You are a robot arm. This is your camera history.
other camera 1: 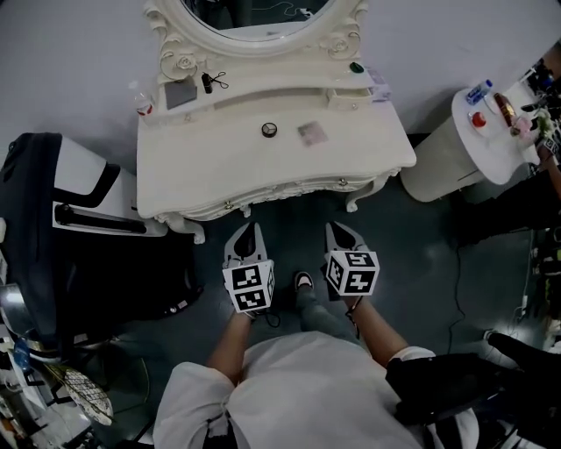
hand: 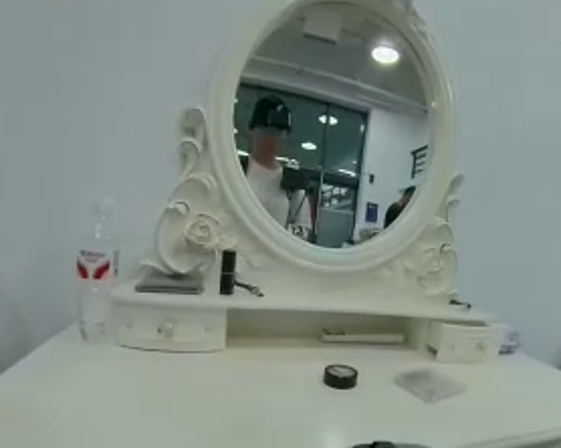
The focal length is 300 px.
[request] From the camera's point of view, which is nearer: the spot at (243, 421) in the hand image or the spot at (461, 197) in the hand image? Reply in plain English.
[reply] The nearer one is the spot at (243, 421) in the hand image.
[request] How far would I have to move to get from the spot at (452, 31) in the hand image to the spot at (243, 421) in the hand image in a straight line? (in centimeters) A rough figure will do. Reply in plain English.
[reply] I'd say 93 cm.
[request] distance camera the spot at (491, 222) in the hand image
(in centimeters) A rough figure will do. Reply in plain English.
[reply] Roughly 68 cm from the viewpoint.
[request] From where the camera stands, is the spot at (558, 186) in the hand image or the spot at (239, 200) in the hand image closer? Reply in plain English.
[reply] The spot at (239, 200) in the hand image is the nearer one.
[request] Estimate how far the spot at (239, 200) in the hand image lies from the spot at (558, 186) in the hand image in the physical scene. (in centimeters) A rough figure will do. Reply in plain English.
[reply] roughly 92 cm
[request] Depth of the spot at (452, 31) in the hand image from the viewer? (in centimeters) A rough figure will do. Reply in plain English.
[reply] Somewhere near 67 cm.
